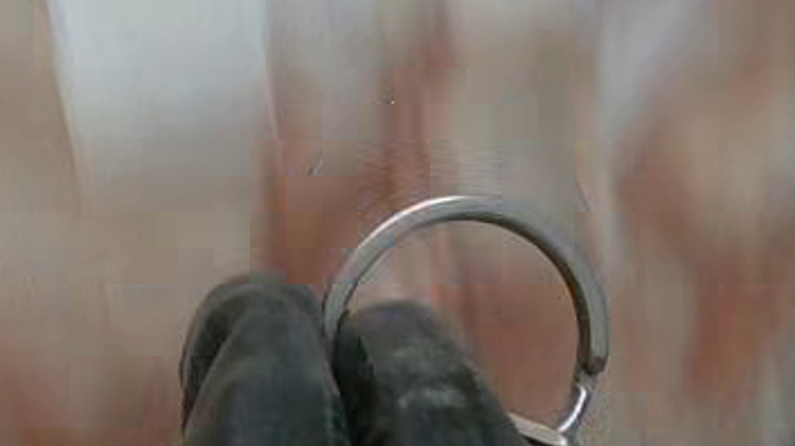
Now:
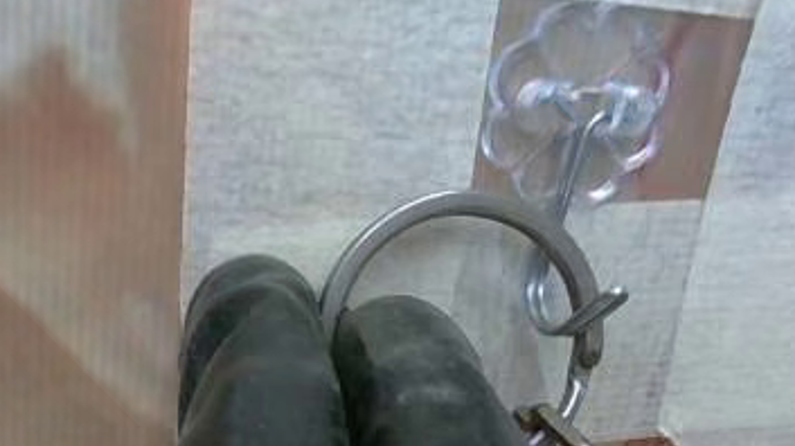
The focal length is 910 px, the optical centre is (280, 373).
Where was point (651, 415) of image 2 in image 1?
out of view
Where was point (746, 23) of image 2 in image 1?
out of view
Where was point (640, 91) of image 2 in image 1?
out of view
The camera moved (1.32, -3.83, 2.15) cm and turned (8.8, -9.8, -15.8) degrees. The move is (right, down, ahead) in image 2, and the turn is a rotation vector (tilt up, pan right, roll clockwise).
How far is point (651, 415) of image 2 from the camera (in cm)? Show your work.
Match in image 1: out of view, so can't triangulate
Depth ≈ 12.1 cm
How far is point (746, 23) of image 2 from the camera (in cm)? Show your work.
Match in image 1: out of view, so can't triangulate
Depth ≈ 10.3 cm
